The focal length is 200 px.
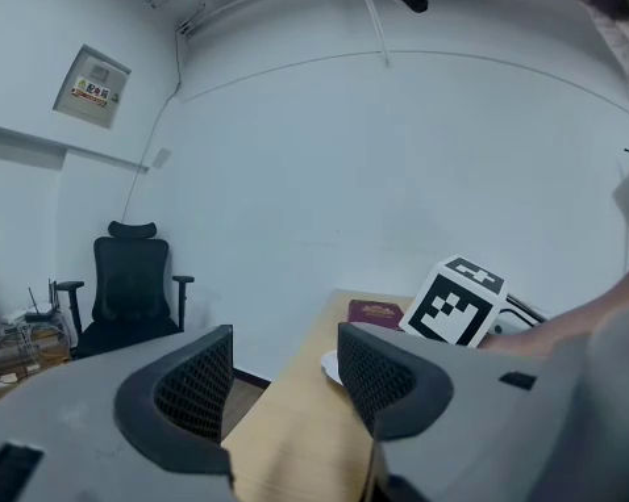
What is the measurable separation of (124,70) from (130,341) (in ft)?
6.087

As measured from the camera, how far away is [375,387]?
7.2 cm

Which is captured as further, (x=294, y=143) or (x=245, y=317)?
(x=245, y=317)

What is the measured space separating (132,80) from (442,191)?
7.211 ft

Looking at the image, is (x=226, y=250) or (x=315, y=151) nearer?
(x=315, y=151)

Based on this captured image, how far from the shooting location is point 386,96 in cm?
86.5

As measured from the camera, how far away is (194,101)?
1.150 metres

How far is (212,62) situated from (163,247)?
5.254ft

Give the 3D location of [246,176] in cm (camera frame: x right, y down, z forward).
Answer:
(-39.6, -44.1, 107.8)

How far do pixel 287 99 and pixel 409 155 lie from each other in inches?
30.43

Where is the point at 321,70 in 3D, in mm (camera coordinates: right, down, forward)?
(83, -1074, 921)

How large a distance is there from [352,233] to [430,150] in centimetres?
56.8

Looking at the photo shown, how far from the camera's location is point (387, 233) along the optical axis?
0.929 meters

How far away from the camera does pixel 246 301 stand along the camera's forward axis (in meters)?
1.129

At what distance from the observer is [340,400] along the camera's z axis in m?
0.282

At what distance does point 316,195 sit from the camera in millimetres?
991

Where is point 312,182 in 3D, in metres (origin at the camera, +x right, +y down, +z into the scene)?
(-0.005, -0.356, 0.991)

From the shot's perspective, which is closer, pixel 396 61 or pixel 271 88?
pixel 396 61

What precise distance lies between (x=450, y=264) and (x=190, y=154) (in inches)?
63.45

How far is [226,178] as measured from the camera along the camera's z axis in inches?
43.69

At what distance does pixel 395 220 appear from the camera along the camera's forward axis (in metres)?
0.917
